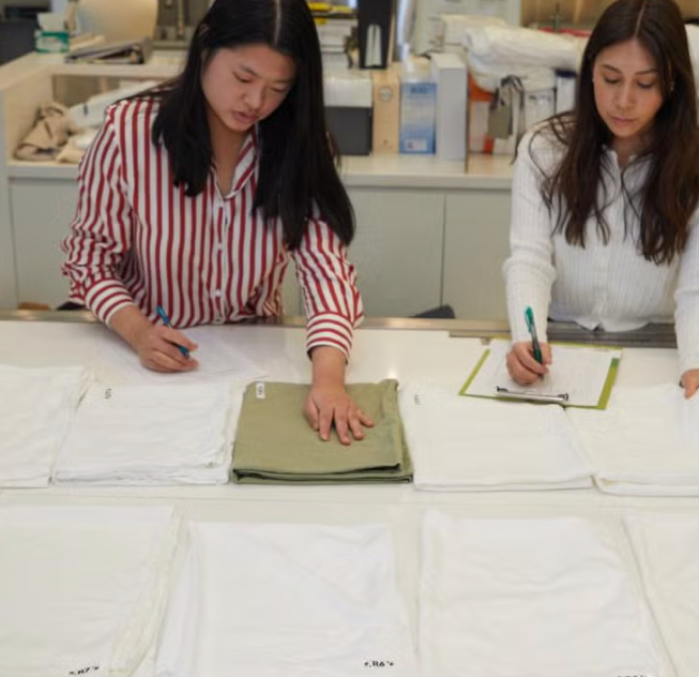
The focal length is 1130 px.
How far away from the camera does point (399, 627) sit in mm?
1087

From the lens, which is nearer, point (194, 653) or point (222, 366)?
point (194, 653)

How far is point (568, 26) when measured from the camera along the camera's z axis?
5.33 metres

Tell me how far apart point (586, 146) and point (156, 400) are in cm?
81

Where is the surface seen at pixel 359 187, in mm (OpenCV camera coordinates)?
(26, -400, 3020)

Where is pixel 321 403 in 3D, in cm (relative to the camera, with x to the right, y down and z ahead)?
(-4, 9, 150)

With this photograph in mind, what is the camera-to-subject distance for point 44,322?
1.85m

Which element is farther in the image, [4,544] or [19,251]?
[19,251]

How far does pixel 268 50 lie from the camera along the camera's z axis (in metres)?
1.55

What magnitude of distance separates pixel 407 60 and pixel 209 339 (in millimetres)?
2067

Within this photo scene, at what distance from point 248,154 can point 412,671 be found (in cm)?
94

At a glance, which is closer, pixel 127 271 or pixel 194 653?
pixel 194 653

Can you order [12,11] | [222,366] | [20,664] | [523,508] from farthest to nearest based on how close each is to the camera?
[12,11] > [222,366] > [523,508] > [20,664]

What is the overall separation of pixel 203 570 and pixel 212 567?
0.01m

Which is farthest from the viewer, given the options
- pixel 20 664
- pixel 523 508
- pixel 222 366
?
pixel 222 366

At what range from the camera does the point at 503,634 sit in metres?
1.08

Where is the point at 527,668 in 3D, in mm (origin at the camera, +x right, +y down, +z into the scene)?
(164, 305, 1031)

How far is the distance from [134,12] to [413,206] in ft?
4.40

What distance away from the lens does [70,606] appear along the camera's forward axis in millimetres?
1107

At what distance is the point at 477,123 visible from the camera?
3253 millimetres

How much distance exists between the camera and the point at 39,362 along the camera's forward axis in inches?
66.7

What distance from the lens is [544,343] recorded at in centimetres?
168

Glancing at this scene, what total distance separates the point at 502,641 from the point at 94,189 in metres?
1.00
